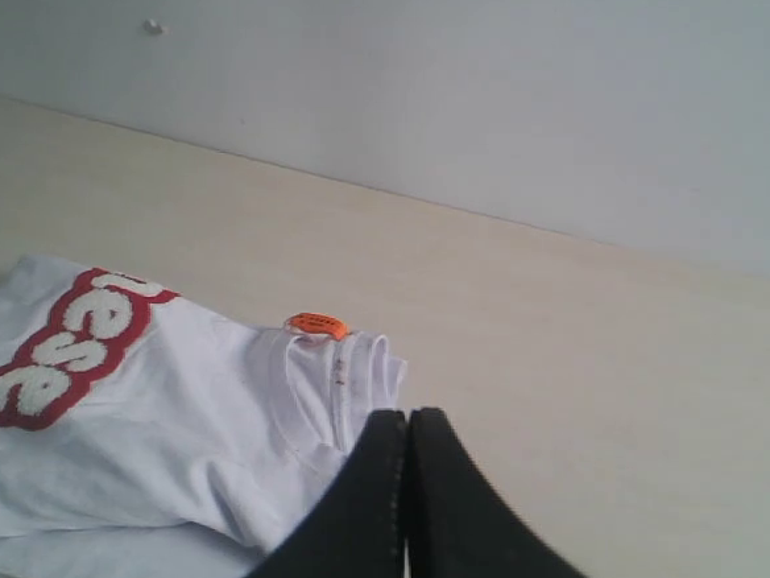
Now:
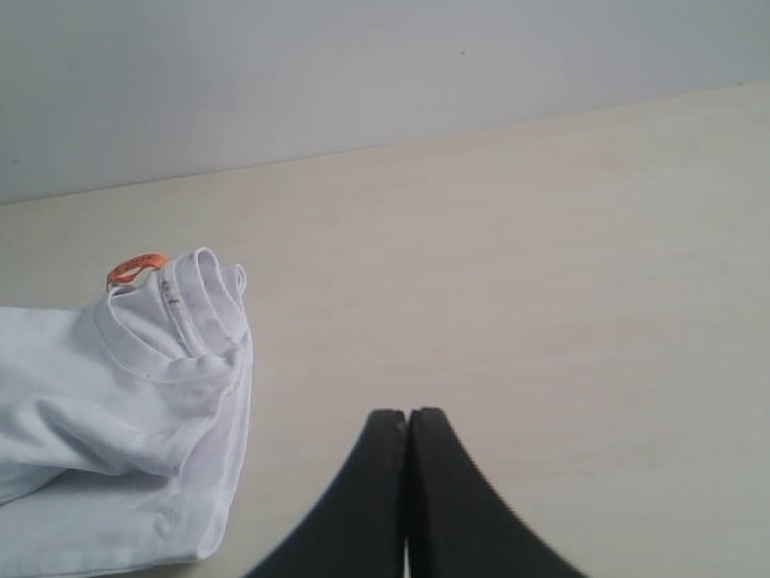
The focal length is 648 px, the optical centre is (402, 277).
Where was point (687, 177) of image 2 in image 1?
out of view
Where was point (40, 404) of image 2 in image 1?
[209, 465]
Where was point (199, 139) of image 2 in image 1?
[405, 165]
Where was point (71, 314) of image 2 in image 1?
[249, 332]
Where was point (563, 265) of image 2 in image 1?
[708, 493]
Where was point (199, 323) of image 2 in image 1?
[354, 414]
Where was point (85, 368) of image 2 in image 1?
[247, 410]
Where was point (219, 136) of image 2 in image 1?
[423, 170]
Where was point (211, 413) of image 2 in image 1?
hidden
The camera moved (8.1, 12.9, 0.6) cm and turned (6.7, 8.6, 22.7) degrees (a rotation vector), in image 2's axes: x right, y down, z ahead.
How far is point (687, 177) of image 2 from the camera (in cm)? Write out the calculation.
Same point in image 1: out of view, so can't triangulate
Depth by eye: about 53.1 cm
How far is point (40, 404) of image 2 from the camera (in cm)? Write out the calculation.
Same point in image 1: (209, 465)
Lens distortion: small
With the camera's turn undone = (209, 465) rotated by (-6.7, -8.6, -22.7) degrees = (202, 648)
Shift in y = 648 - 404 = 244 px
Pixels from centre = 648 - 277 = 371 px
Depth = (focal length * move down - pixels from centre * move ahead) / shift = (648 * 12.9 - 371 * 0.6) / 244 = (8359.2 - 222.6) / 244 = 8136.6 / 244 = 33.3 cm
